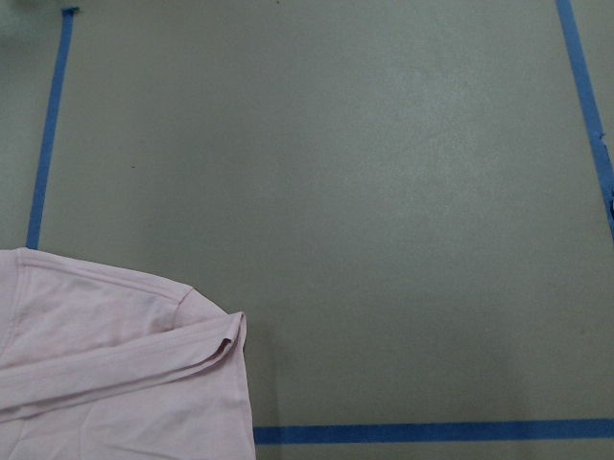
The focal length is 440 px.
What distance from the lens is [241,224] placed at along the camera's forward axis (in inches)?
12.15

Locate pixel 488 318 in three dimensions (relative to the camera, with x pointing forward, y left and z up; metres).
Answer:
(0.269, -0.109, -0.055)

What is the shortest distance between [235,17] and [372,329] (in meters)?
0.27

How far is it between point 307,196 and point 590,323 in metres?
0.19

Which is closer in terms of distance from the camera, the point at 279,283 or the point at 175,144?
the point at 279,283

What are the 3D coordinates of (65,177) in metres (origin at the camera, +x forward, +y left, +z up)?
(0.339, 0.186, 0.039)

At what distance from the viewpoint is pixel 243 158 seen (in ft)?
1.06

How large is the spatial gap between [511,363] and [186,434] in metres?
0.20

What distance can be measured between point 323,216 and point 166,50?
19.8 cm

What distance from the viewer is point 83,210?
32.8 cm

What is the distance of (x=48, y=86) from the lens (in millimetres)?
369

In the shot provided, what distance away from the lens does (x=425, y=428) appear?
0.26 meters

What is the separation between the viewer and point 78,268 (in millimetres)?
313

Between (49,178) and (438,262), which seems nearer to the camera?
(438,262)

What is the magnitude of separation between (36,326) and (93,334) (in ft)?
0.14

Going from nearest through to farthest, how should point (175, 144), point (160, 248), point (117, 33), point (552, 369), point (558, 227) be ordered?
point (552, 369) < point (558, 227) < point (160, 248) < point (175, 144) < point (117, 33)

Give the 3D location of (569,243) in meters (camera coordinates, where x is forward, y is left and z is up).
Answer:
(0.276, -0.163, -0.010)

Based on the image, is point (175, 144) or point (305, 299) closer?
point (305, 299)

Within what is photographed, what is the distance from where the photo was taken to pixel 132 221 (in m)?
0.32

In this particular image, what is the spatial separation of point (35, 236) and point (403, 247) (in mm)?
267

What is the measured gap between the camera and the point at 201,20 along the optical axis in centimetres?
36.9

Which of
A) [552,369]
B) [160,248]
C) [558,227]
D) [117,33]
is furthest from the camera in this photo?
[117,33]

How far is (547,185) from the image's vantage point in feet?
0.95
